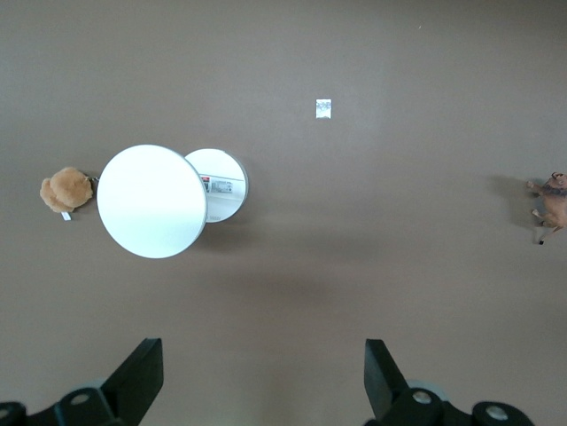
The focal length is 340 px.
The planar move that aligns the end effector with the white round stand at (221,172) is nine centimetres to the left and ten centimetres up.
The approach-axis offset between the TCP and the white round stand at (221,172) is thirty-nine centimetres.
